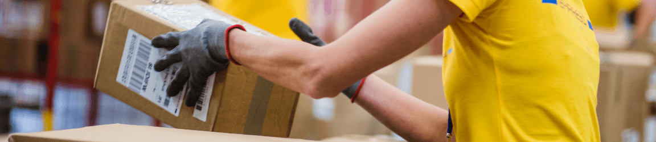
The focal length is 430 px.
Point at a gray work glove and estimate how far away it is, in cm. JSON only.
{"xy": [194, 56], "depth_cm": 80.6}
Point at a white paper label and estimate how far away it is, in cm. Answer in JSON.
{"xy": [152, 78], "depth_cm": 86.7}
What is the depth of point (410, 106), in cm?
93.0
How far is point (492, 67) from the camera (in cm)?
67.7
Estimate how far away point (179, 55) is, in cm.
83.0
